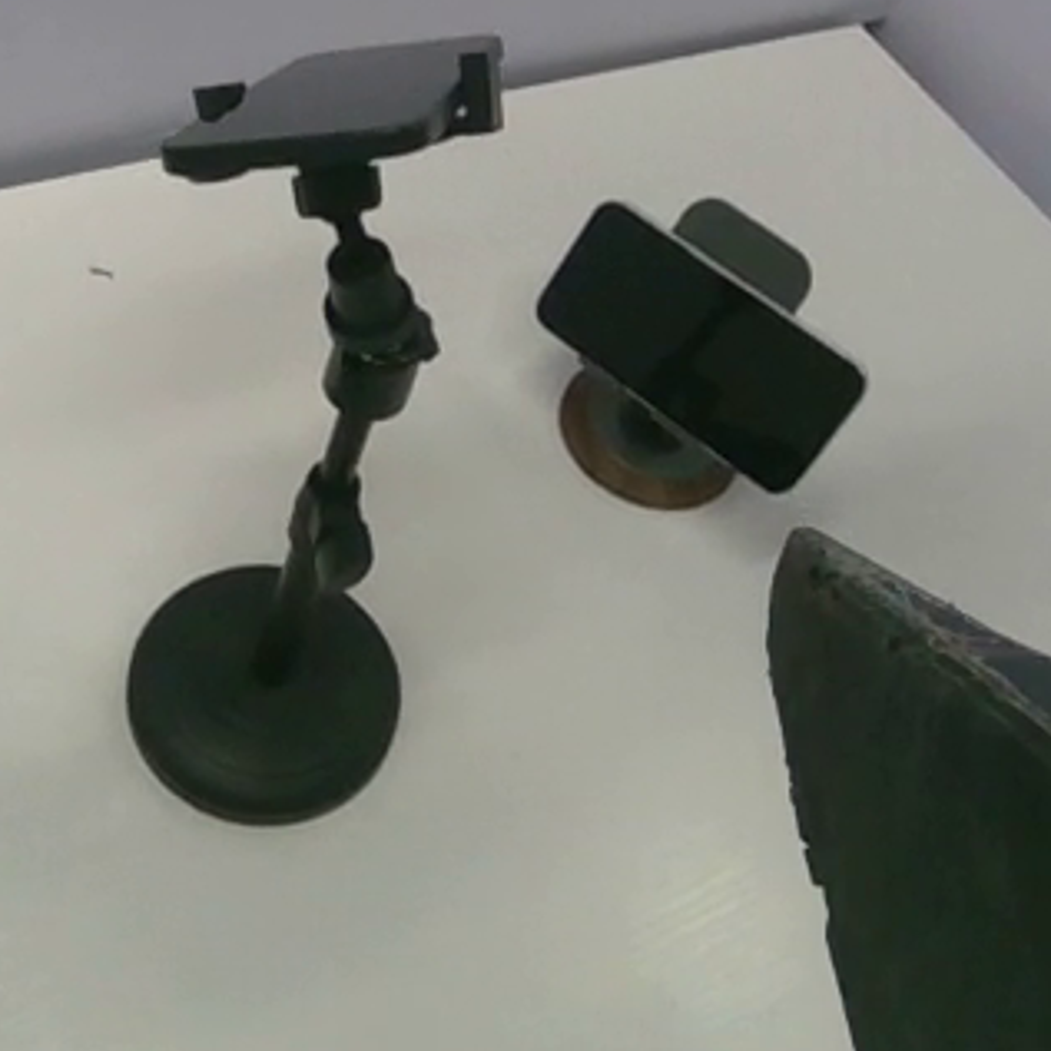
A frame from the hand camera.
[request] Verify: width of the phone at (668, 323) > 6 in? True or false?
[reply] false
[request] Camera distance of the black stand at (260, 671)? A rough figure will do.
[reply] 23 in
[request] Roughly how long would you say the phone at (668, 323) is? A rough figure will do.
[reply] 6 in
